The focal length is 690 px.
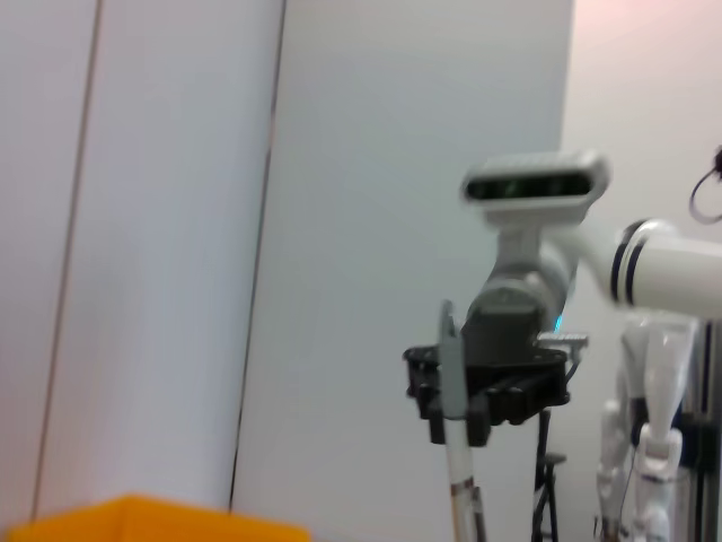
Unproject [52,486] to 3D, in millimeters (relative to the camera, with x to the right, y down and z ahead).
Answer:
(-262, 185, 604)

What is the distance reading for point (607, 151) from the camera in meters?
2.644

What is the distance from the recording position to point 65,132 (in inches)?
22.42

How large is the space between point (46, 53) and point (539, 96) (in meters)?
0.590

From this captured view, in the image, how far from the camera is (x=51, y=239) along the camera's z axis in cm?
57.0

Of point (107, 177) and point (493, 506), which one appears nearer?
point (107, 177)

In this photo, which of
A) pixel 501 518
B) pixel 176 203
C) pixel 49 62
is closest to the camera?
pixel 49 62

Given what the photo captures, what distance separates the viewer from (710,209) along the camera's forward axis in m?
2.545

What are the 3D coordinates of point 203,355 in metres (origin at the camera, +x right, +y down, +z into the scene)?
(-0.188, 0.102, 0.862)

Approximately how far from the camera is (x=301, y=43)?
97.1 centimetres

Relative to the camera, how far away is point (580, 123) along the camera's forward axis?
8.787 ft

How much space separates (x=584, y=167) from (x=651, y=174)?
7.940ft

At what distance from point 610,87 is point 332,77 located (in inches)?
78.76

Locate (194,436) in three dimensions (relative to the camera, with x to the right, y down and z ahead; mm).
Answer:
(-198, 202, 859)

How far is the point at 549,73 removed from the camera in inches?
34.69

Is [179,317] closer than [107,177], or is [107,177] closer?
[107,177]

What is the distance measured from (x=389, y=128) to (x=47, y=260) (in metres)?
0.512

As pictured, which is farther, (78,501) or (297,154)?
(297,154)

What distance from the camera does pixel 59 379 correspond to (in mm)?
602

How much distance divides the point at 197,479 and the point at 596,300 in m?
2.108

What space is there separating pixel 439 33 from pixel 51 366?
63.7cm

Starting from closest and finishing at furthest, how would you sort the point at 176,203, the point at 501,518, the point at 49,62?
the point at 49,62 → the point at 176,203 → the point at 501,518

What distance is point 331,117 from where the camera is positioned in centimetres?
96.2
